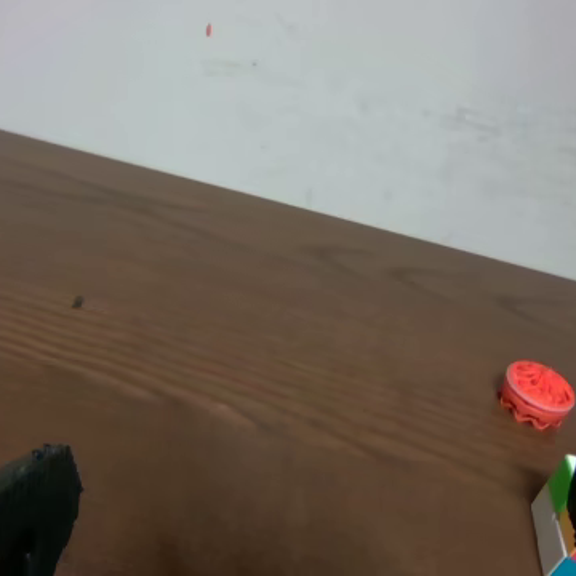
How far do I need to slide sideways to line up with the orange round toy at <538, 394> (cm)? 16.2 cm to the right.
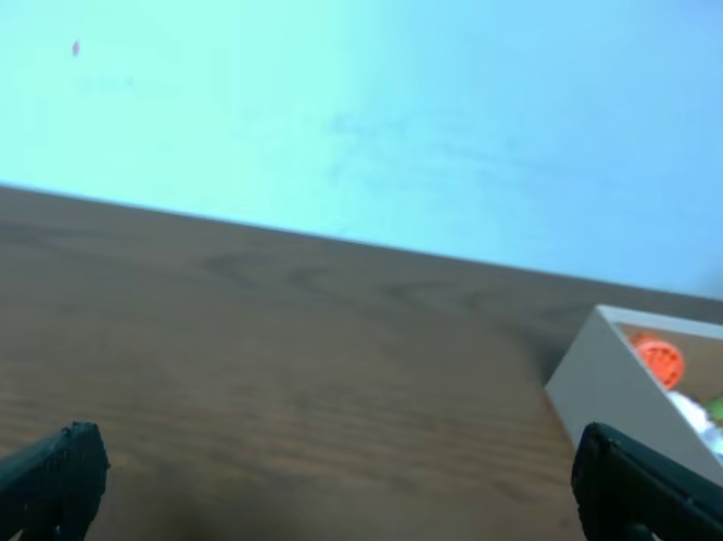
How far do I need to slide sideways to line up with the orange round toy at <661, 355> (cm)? 28.1 cm to the right.
